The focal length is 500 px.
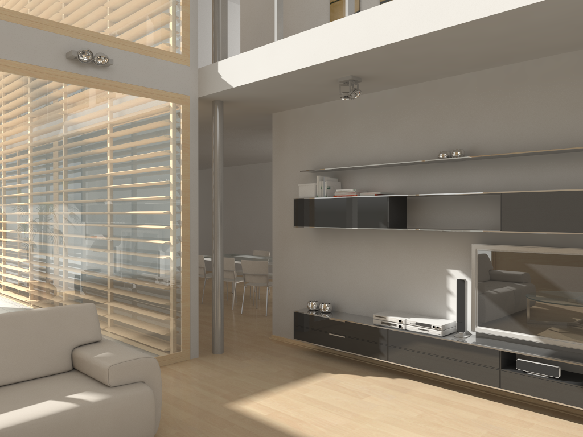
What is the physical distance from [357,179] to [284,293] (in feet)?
5.49

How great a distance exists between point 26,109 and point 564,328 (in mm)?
4487

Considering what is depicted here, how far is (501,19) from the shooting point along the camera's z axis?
313 centimetres

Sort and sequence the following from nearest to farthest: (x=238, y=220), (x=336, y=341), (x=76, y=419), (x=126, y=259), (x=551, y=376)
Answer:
(x=76, y=419) → (x=551, y=376) → (x=126, y=259) → (x=336, y=341) → (x=238, y=220)

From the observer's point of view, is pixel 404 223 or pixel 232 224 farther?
pixel 232 224

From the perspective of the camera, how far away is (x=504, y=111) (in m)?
4.11

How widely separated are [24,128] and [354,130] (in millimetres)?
3022

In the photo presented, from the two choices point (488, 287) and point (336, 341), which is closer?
point (488, 287)

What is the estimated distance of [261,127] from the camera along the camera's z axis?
7.00 metres

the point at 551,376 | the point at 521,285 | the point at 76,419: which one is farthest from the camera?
the point at 521,285

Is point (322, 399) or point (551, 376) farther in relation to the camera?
point (322, 399)

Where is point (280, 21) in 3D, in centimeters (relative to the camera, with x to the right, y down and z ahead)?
(-9, -175, 450)

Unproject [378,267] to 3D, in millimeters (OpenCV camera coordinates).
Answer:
(862, 480, 4981)

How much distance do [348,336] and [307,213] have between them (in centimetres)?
131

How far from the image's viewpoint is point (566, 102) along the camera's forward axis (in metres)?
3.79

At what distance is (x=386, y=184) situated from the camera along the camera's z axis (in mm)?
4910

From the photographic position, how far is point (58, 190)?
424 cm

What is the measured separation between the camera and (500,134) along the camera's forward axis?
413 centimetres

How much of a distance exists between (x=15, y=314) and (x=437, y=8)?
342 centimetres

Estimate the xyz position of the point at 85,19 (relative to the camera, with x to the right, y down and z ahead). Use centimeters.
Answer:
(-179, -174, 440)

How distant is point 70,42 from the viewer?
430 centimetres

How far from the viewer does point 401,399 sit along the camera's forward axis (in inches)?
160

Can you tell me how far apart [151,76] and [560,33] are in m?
3.47
